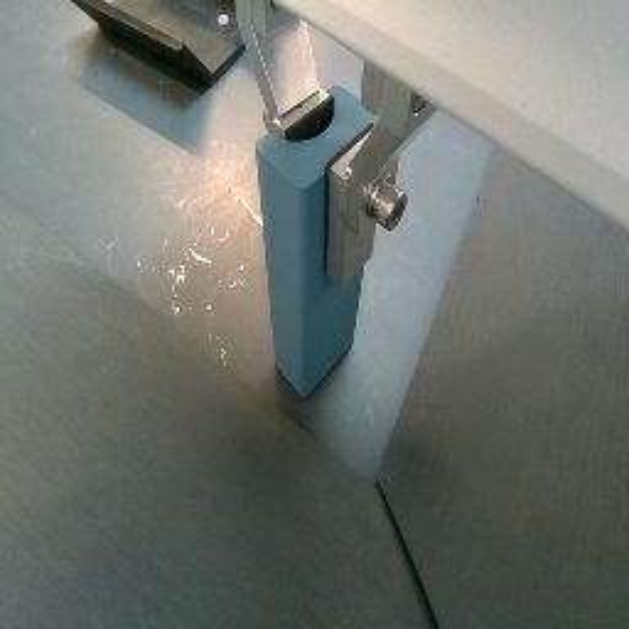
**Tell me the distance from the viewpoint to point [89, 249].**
Around 224 mm

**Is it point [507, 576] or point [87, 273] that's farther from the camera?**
Point [87, 273]

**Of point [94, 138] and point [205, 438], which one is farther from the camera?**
Point [94, 138]

